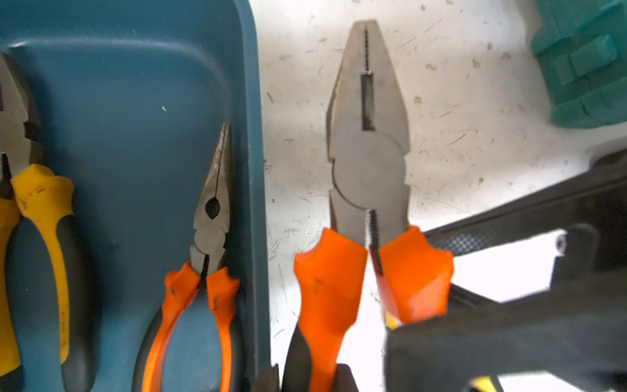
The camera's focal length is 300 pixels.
[request] Now determine: the point at <262, 175> or the point at <1, 90>, which is farther from the camera?
[reply] The point at <1, 90>.
[request] Between the point at <1, 90> and the point at <370, 56>, what's the distance? Roughly is fine. Spell it out.
[reply] Eighteen centimetres.
[request] When you look at this picture and think about how far things are from the camera, which would you say is nearer, the point at <33, 123> or the point at <370, 56>?
[reply] The point at <370, 56>.
[request] what is distance of the point at <311, 355> to the camera
Roughly is fine. Spell it out.
[reply] Seven centimetres.
